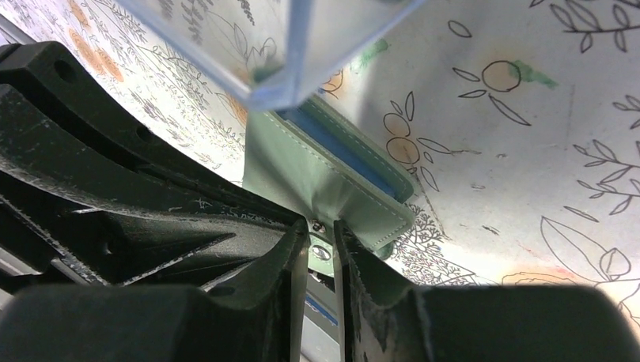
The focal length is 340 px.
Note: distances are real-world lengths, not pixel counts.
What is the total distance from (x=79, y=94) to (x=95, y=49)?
19.2 centimetres

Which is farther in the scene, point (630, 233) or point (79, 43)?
point (79, 43)

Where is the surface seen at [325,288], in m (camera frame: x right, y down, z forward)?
(0.004, 0.085, 0.269)

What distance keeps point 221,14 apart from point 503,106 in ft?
0.352

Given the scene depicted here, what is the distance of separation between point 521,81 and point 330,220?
9.1cm

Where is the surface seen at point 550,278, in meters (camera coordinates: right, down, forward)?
(0.074, 0.032, 0.109)

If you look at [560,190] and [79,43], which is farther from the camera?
[79,43]

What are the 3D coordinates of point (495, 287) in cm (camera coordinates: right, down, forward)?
(1.8, 1.1, 3.4)

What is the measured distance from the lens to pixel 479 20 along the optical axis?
74 mm

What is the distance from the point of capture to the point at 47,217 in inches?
4.24

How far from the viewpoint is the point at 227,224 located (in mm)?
136

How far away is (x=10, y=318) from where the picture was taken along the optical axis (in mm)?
32

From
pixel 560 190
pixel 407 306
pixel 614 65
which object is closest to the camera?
pixel 407 306

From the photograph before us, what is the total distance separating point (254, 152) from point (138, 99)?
7.04 inches

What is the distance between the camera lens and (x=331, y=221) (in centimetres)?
14.7

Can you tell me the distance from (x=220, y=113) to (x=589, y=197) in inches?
6.59

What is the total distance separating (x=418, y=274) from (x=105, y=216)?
0.136 m

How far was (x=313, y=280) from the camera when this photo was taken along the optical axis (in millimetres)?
276

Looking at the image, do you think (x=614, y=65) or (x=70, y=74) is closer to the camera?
(x=614, y=65)

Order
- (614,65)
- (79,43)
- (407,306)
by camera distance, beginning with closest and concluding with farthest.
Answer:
(407,306)
(614,65)
(79,43)

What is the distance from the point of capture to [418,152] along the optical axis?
0.366ft

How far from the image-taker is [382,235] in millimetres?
131

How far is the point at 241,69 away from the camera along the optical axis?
0.485 feet
